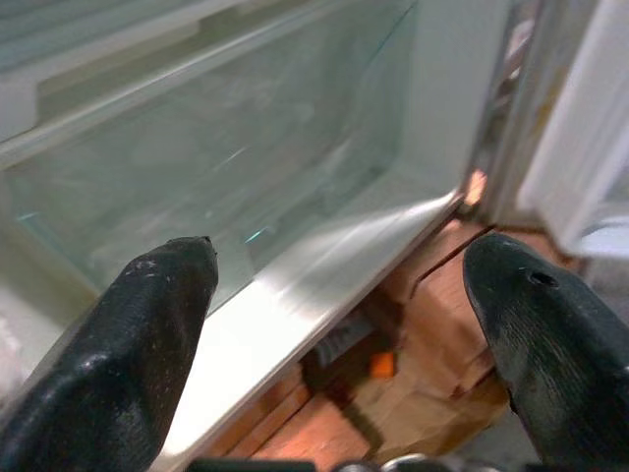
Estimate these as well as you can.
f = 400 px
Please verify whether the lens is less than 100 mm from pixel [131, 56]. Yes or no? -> No.
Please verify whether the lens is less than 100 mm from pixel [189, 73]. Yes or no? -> No.
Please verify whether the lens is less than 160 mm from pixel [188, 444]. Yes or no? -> No.
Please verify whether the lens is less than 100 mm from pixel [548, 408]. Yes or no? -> Yes.
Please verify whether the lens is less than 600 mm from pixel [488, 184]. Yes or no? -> Yes.
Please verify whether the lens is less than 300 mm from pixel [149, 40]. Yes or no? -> Yes.
